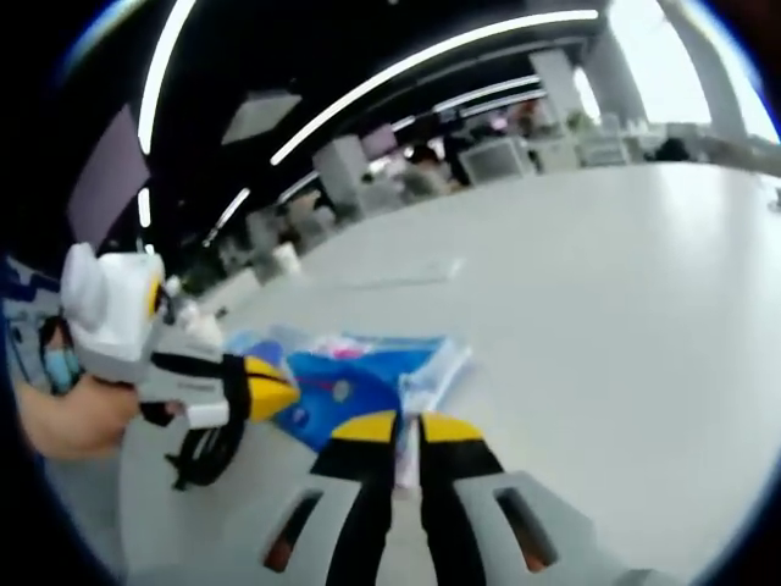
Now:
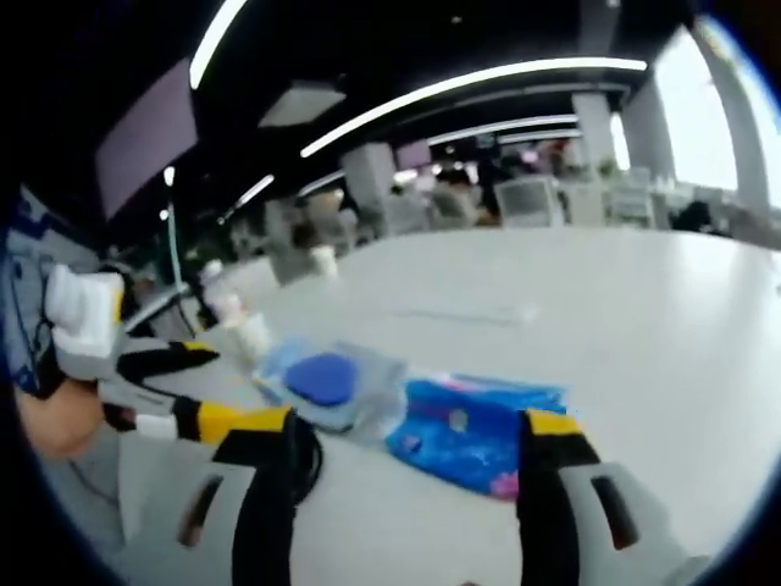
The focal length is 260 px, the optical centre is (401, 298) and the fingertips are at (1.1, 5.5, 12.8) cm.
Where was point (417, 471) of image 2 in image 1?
[304, 445]
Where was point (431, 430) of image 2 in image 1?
[317, 402]
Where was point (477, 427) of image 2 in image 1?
[361, 397]
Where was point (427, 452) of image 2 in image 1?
[313, 425]
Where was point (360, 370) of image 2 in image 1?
[284, 350]
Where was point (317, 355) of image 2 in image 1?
[257, 344]
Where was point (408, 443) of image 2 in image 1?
[295, 418]
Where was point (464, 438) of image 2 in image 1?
[347, 408]
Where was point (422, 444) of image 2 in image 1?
[309, 418]
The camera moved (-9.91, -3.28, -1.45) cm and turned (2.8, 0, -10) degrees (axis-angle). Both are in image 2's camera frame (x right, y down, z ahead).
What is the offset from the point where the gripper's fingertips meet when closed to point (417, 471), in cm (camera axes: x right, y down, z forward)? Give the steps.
In image 1: (304, 445)
Lens distortion: too large to triangulate
Depth ≈ 16.6 cm
Right of the camera ≈ 1.2 cm
Down from the camera ≈ 13.3 cm
From the fingertips = (right, down, depth) - fingertips = (1.2, 13.3, 16.6) - (1.1, 5.5, 12.8) = (0.1, 7.8, 3.8) cm
Between the fingers? no
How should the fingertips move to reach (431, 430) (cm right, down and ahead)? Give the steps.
In image 1: (317, 402)
Lens distortion: too large to triangulate
Depth ≈ 19.1 cm
Right of the camera ≈ 2.4 cm
Down from the camera ≈ 10.7 cm
From the fingertips = (right, down, depth) - fingertips = (2.4, 10.7, 19.1) - (1.1, 5.5, 12.8) = (1.3, 5.2, 6.3) cm
Between the fingers? no
